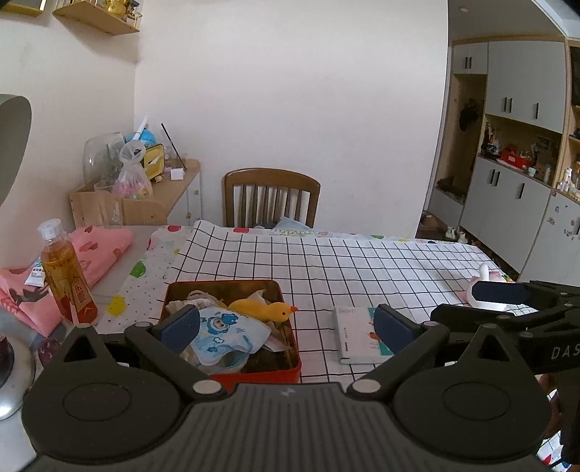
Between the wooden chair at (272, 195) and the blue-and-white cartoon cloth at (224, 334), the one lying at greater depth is the wooden chair.
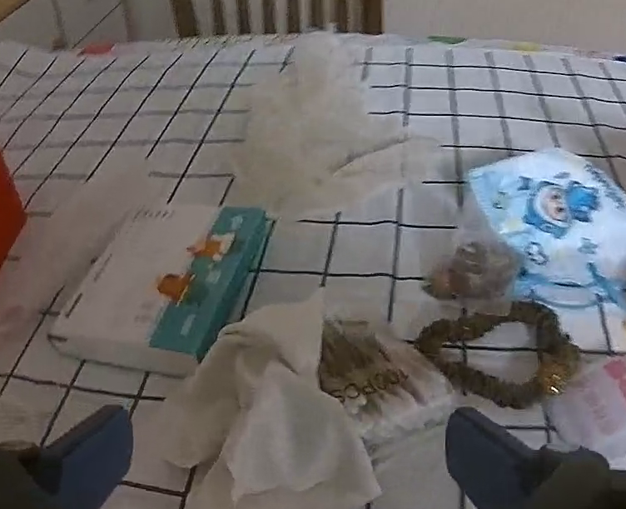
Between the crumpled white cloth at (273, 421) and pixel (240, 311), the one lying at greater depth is pixel (240, 311).
